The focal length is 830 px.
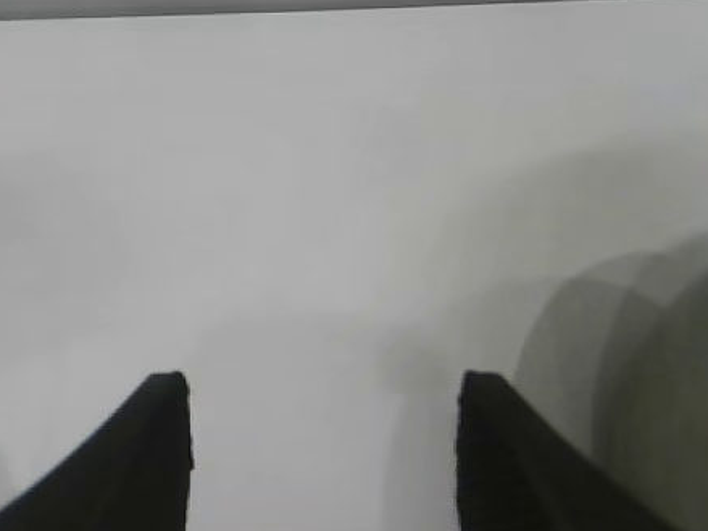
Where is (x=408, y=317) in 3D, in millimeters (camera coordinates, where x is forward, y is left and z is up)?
(331, -22, -21)

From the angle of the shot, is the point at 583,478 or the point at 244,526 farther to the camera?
the point at 244,526

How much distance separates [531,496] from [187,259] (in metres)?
0.224

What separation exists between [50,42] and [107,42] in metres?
0.022

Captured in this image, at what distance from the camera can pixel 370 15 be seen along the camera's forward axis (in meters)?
0.399

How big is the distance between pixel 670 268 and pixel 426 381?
0.527 ft

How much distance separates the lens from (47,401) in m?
0.255

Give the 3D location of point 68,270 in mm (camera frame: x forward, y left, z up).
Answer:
(275, 96, -2)

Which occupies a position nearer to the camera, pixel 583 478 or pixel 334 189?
pixel 583 478

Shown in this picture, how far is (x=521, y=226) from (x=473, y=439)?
10.91 inches

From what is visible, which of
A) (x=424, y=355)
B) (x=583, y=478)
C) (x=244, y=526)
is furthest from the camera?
(x=424, y=355)

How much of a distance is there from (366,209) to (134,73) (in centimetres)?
10.8

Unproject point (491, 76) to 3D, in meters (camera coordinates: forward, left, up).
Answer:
(0.417, -0.069, 0.096)

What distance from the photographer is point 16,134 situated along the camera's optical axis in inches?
11.34

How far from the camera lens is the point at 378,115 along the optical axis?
1.219 ft

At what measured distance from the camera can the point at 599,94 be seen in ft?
1.467

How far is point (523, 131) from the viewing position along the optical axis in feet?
1.344

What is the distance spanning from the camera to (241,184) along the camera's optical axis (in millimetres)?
322

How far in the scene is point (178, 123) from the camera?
0.321 m

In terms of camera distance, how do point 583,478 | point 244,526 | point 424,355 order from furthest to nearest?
point 424,355
point 244,526
point 583,478

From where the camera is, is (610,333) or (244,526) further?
(610,333)

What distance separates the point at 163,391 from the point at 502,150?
31.1 cm

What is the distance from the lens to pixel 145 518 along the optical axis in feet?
0.308
